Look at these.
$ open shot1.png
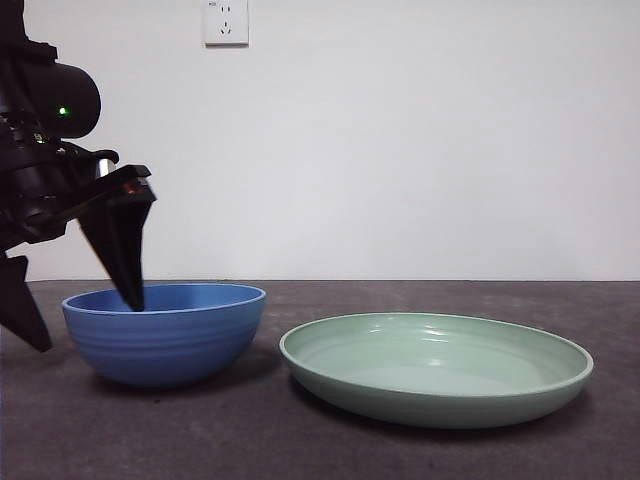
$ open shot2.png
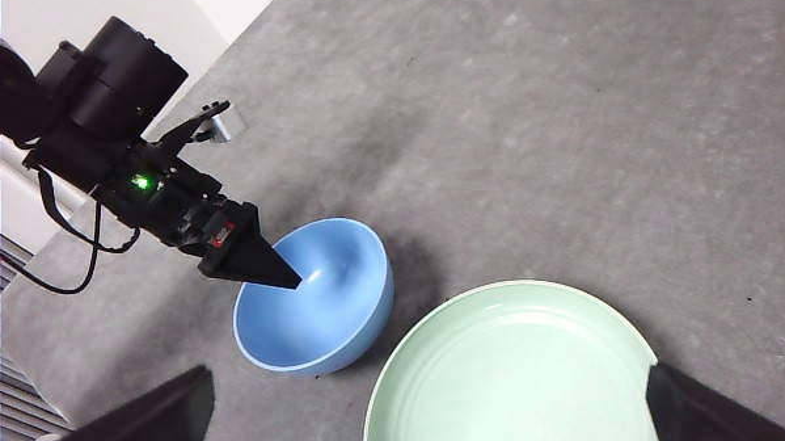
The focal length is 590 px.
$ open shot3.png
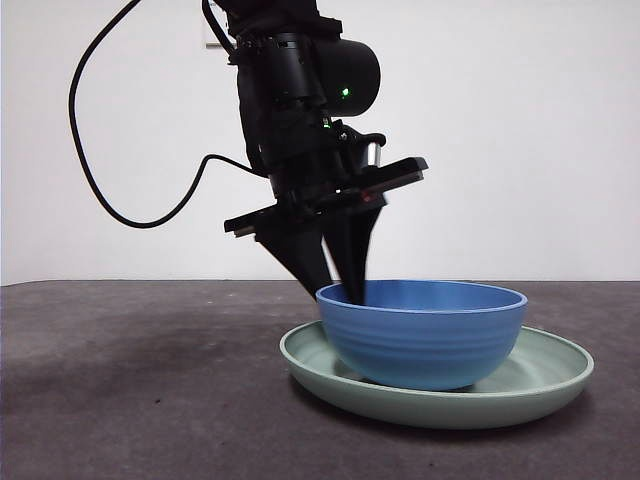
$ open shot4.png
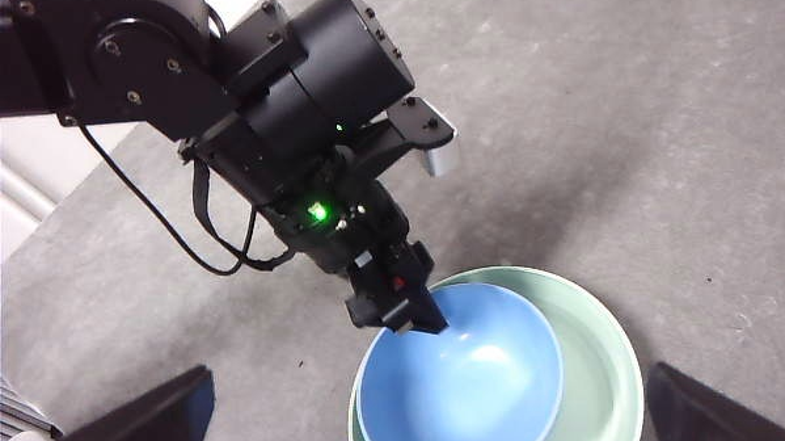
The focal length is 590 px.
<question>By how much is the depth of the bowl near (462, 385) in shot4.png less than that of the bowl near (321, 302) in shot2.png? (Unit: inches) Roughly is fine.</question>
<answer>3</answer>
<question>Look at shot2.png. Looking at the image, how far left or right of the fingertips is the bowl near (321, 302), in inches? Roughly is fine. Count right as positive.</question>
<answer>-4</answer>
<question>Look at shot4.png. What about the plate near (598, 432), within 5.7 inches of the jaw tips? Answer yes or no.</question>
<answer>No.</answer>
